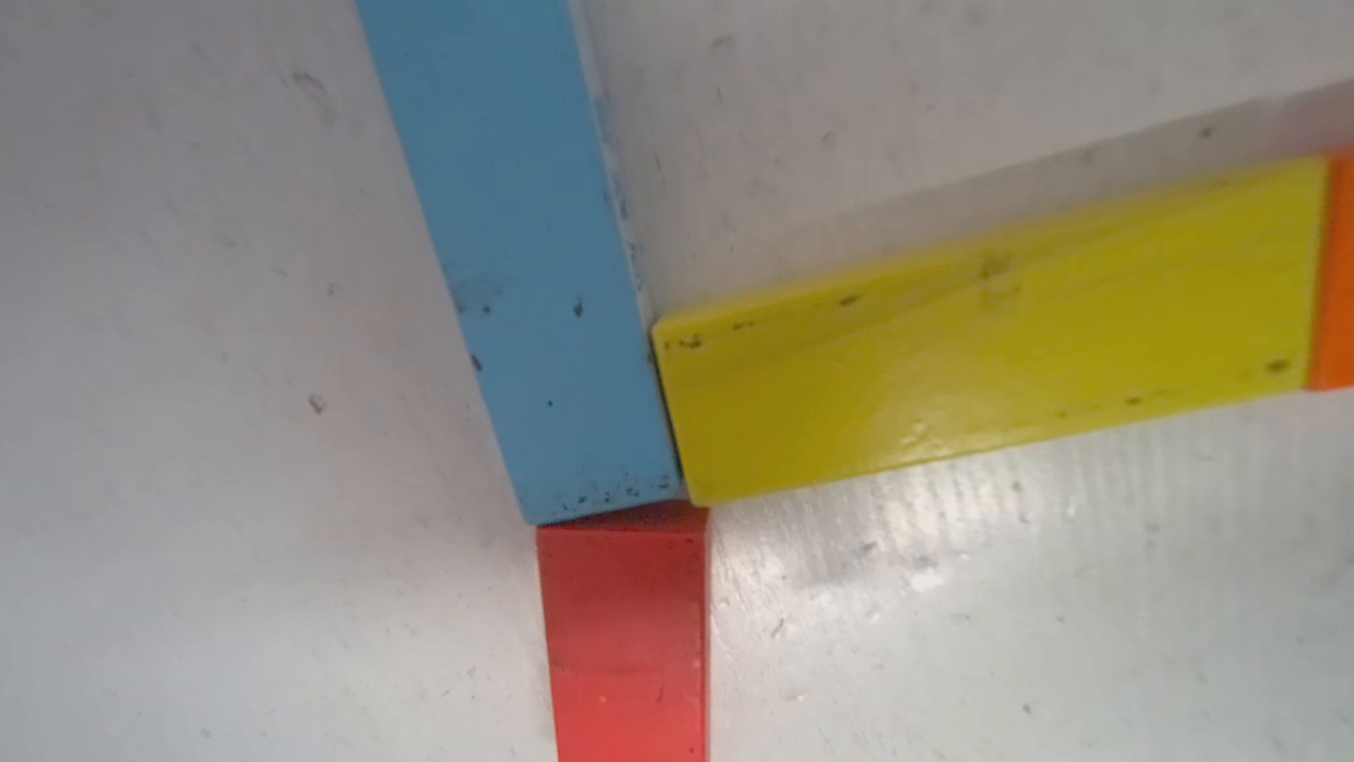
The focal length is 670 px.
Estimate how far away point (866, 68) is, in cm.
9.3
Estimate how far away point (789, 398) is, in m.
0.102
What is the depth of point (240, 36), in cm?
10.4
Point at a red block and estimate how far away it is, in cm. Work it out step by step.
Location: (621, 567)
Opposite edges: (549, 661), (707, 660)
Size in pixels = √((707 − 549)² + (661 − 660)²) = 158 px
Physical size ≈ 2.8 cm
Depth = focal length × physical size ÷ size in pixels = 670 × 2.8 ÷ 158 = 11.9 cm
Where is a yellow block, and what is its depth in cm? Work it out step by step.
Location: (1123, 311)
Opposite edges: (986, 235), (1027, 441)
Size in pixels = √((1027 − 986)² + (441 − 235)²) = 210 px
Physical size ≈ 2.8 cm
Depth = focal length × physical size ÷ size in pixels = 670 × 2.8 ÷ 210 = 8.9 cm
